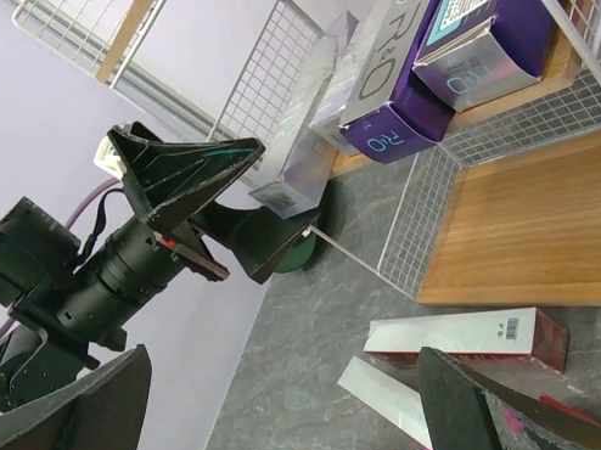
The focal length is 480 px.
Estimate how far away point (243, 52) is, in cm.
72.8
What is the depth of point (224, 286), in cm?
95.9
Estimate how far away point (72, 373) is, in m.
0.370
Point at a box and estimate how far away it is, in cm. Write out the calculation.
Location: (484, 48)
Opposite edges: (417, 55), (546, 55)
Apparent size = 546 - 417 = 129 px
Real size ~ 5.7 cm
Distance = focal length * real size / apparent size = 480 * 5.7 / 129 = 21.2 cm
